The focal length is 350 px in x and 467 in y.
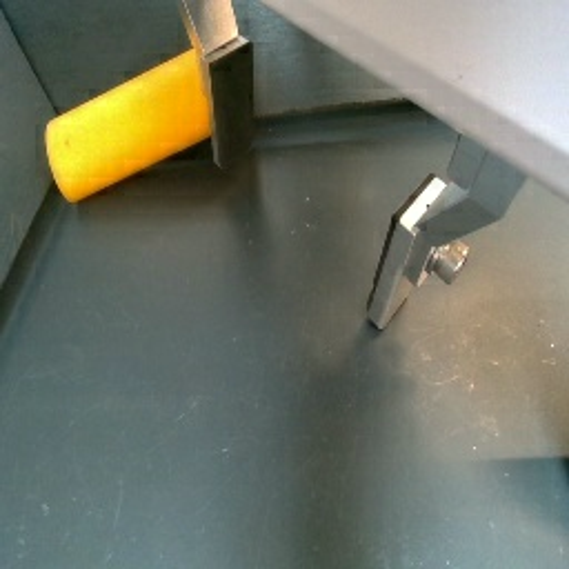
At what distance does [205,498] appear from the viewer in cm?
10.8

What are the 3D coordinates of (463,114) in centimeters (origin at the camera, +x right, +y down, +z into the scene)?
(3.4, -2.4, 6.3)

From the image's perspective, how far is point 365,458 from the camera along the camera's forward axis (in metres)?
0.11

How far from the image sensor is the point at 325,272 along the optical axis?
14.6 cm

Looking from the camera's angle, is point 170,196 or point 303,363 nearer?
point 303,363

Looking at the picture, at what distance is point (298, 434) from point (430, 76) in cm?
8.6

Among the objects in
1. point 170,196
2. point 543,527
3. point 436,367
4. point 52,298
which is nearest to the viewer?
point 543,527

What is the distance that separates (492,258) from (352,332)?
0.213 feet

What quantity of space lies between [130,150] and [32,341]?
0.08 meters

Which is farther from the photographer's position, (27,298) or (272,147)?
(272,147)

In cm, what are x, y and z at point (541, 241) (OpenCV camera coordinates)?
(11.1, -1.4, 14.5)

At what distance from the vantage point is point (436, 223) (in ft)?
0.32

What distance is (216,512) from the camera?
10.6cm

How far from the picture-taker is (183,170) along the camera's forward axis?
0.612 feet

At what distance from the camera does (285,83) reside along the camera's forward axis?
0.606ft

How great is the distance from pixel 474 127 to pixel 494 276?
9.3 cm

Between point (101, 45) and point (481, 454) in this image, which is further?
point (101, 45)

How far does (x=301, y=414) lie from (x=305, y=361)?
0.051 ft

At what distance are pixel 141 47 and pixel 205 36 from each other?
6.7 cm

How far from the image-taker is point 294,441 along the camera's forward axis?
0.375ft

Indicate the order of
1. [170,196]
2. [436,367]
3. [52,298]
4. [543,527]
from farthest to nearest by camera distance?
1. [170,196]
2. [52,298]
3. [436,367]
4. [543,527]

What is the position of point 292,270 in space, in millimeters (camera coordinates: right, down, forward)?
(6, -5, 148)

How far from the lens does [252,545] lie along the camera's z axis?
0.10 metres
